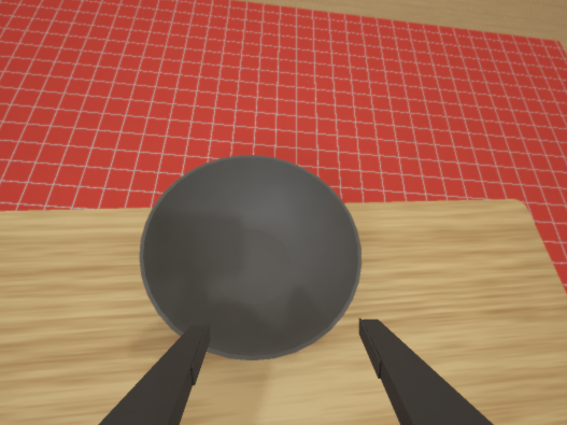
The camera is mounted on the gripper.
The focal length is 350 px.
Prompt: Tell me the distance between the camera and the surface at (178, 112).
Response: 410 millimeters.

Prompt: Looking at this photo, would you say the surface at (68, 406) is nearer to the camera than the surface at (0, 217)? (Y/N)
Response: Y.

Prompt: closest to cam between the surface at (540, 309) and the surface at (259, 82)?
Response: The surface at (540, 309).

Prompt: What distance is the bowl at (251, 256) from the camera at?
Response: 330 millimeters.

